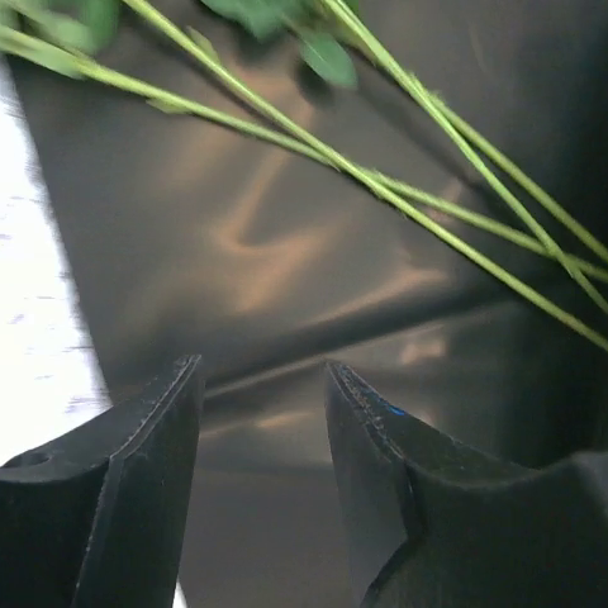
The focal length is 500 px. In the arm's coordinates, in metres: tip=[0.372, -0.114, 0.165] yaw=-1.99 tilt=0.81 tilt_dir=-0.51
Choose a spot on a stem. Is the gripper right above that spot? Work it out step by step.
Stem: pixel (374, 44)
Where the gripper would land: (242, 321)
Error right in the picture ≈ 0.070 m
Error up in the picture ≈ 0.152 m
Picture right, in the arm's axes = (cos(yaw), sin(yaw)) = (cos(-1.99), sin(-1.99)) = (-0.407, -0.913)
Picture up, in the arm's axes = (-sin(yaw), cos(yaw)) = (0.913, -0.407)
Move = error right * picture right + error up * picture up = 0.070 * (-0.407, -0.913) + 0.152 * (0.913, -0.407) = (0.110, -0.126) m
New position = tip + move = (0.372, -0.114) + (0.110, -0.126) = (0.482, -0.240) m
Length of the move = sqrt(0.110^2 + (-0.126)^2) = 0.167 m
Lined up (within 0.02 m)? 0.167 >= 0.02, so no
